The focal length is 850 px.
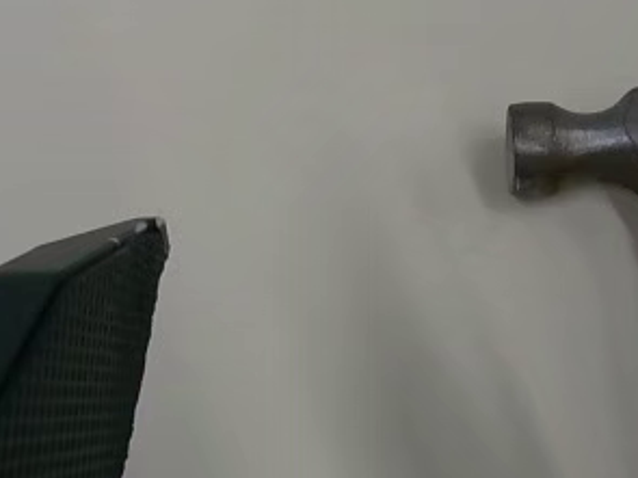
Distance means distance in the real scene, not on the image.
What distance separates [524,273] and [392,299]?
0.027 metres

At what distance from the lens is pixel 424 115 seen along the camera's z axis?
0.183 m

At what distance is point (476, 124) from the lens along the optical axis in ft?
0.593

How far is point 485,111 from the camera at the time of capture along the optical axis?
7.15 inches

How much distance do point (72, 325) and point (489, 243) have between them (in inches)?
4.26

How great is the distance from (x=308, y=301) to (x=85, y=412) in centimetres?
9.2

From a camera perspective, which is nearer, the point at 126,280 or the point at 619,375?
the point at 126,280

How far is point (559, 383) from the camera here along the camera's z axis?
157 millimetres

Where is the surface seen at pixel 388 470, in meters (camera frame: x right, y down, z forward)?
(0.012, 0.041, 0.155)

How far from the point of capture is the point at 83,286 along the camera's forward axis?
8.0 cm

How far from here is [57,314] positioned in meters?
0.074

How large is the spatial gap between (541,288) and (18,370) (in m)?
0.117

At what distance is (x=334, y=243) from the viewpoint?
0.572ft

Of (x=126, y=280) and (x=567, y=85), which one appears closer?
(x=126, y=280)

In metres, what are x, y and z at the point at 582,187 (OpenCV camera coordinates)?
(0.054, -0.011, 0.172)

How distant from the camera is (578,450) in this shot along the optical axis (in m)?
0.151

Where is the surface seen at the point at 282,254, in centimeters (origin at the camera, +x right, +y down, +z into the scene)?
(-0.8, 0.3, 17.5)

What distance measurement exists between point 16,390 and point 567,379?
0.114 meters

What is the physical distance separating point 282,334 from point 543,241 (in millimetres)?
55

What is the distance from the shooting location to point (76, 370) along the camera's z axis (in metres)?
0.078
